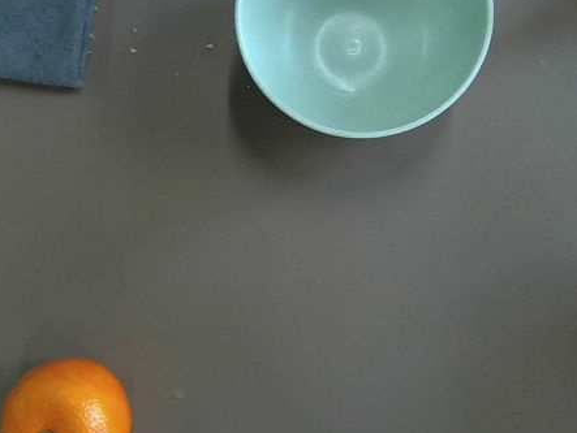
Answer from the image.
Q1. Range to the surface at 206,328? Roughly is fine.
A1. Around 0.37 metres.

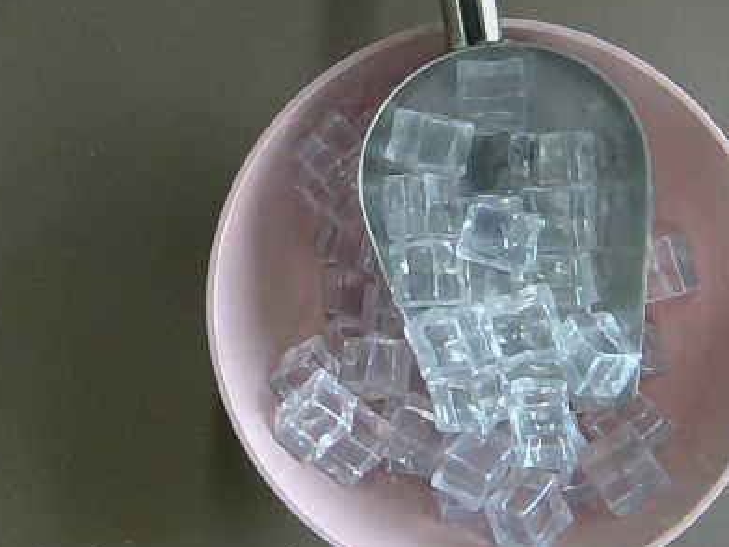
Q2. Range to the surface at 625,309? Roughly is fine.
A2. Around 0.31 metres.

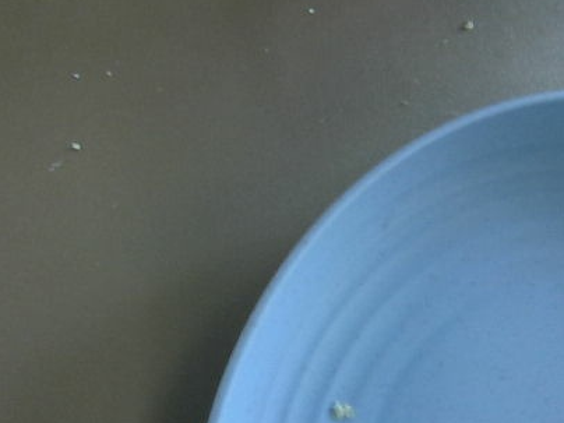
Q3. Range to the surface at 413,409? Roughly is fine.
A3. Around 0.17 metres.

